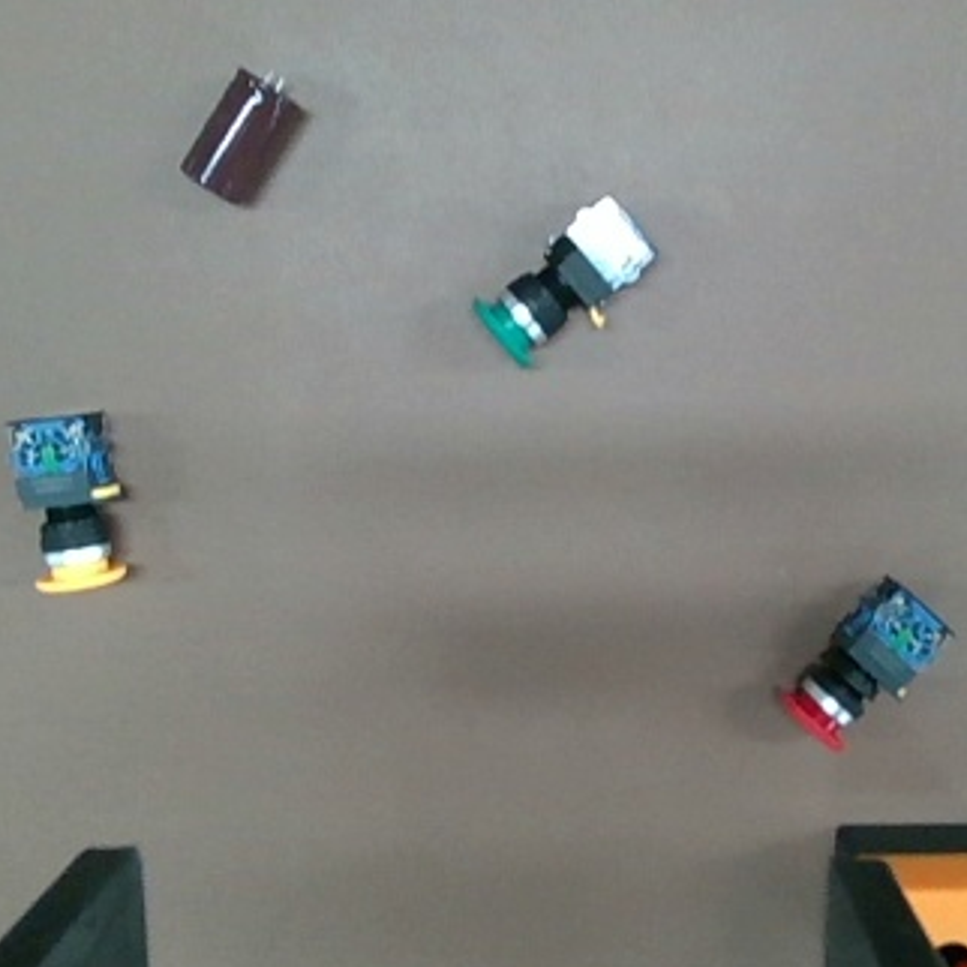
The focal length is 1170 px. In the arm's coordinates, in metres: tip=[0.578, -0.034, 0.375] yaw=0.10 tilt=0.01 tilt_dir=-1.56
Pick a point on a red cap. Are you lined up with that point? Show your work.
Red cap: pixel (800, 707)
Spot straight below the gripper: (542, 481)
Gap right in the image ≈ 0.117 m
Gap up in the image ≈ -0.104 m
Image right, in the arm's axes = (cos(yaw), sin(yaw)) = (cos(0.10), sin(0.10)) = (0.995, 0.100)
Image up, in the arm's axes = (-sin(yaw), cos(yaw)) = (-0.100, 0.995)
Move = gap right · image right + gap up · image up = 0.117 · (0.995, 0.100) + (-0.104) · (-0.100, 0.995) = (0.127, -0.092) m
New position = tip + move = (0.578, -0.034) + (0.127, -0.092) = (0.705, -0.126) m
Length of the move = √(0.127² + (-0.092)²) = 0.157 m
Lined up (within 0.02 m)? 0.157 ≥ 0.02, so no
